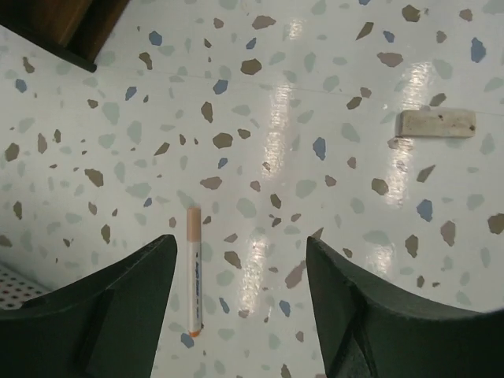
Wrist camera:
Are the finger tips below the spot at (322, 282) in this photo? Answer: no
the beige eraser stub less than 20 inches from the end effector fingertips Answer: yes
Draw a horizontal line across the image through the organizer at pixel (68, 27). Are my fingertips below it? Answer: yes
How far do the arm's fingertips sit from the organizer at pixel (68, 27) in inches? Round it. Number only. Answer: 10
